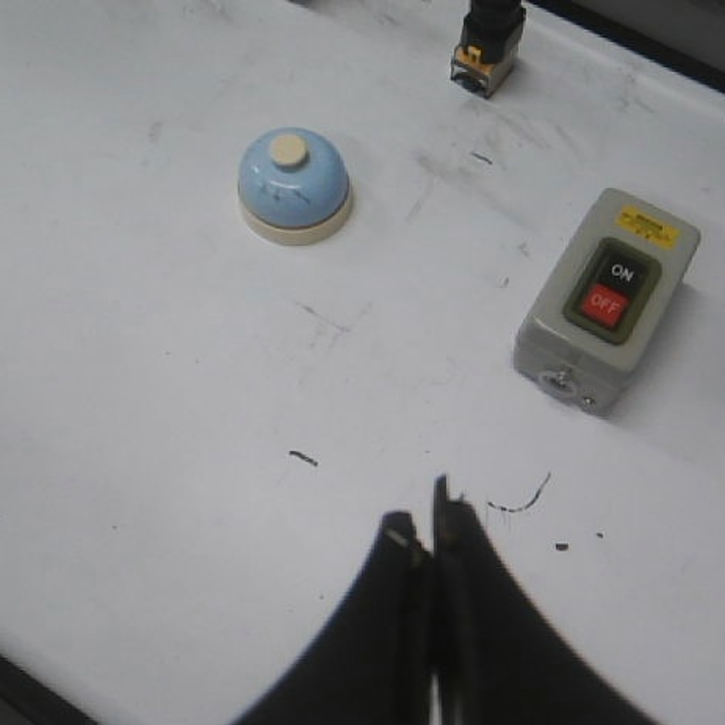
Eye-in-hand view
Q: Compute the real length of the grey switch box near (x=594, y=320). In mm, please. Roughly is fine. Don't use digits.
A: One hundred seven millimetres
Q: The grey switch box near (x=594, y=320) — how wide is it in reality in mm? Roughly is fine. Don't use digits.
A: Fifty-four millimetres
